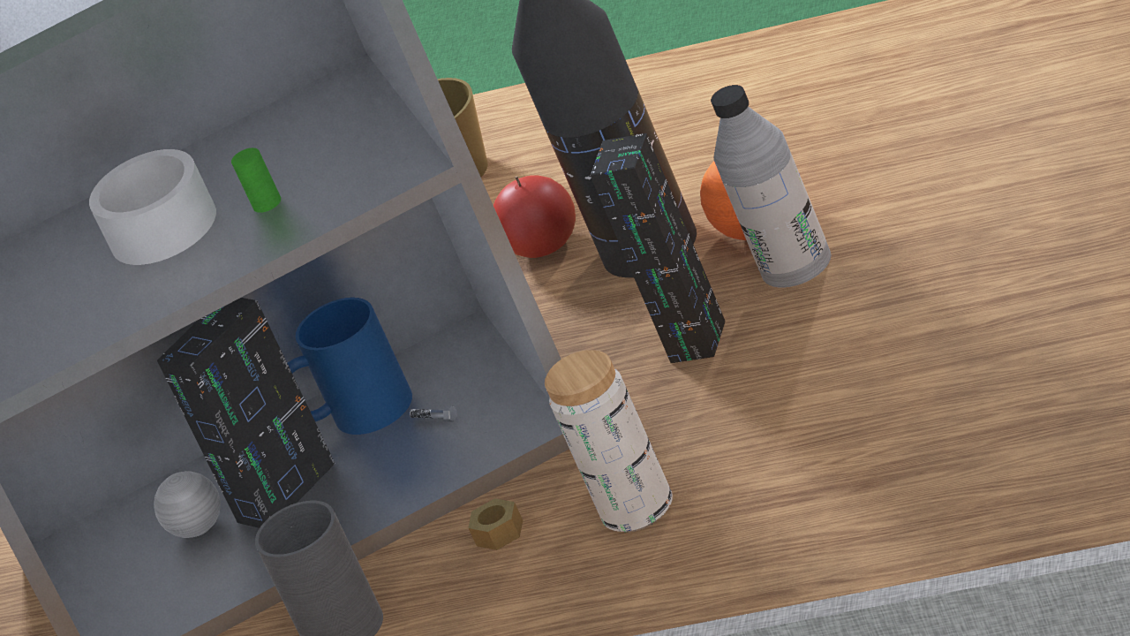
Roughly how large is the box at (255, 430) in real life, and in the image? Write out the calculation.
Real span ≈ 18.5 cm
Opposite edges: (200, 318), (292, 503)
Apparent span = sqrt((292 - 200)^2 + (503 - 318)^2) = 207 px
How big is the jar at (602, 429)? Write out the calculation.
Real span ≈ 15.7 cm
Opposite edges: (570, 355), (646, 526)
Apparent span = sqrt((646 - 570)^2 + (526 - 355)^2) = 187 px
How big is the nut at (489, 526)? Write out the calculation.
Real span ≈ 4.3 cm
Opposite edges: (472, 535), (519, 512)
Apparent span = sqrt((519 - 472)^2 + (535 - 512)^2) = 52 px
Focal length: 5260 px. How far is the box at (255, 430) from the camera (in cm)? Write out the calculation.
Distance = focal length * real span / apparent span = 5260 * 18.5 / 207 = 470.1 cm
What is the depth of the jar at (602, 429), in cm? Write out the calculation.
Distance = focal length * real span / apparent span = 5260 * 15.7 / 187 = 441.6 cm
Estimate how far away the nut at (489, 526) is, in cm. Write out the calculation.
Distance = focal length * real span / apparent span = 5260 * 4.3 / 52 = 435.0 cm
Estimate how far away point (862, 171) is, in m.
4.62
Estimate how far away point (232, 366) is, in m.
4.40
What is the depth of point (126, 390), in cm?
454.0
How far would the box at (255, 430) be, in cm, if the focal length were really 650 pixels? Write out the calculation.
Distance = focal length * real span / apparent span = 650 * 18.5 / 207 = 58.1 cm
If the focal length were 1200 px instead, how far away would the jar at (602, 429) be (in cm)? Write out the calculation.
Distance = focal length * real span / apparent span = 1200 * 15.7 / 187 = 100.7 cm
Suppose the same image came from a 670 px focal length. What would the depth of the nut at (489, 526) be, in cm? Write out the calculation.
Distance = focal length * real span / apparent span = 670 * 4.3 / 52 = 55.4 cm
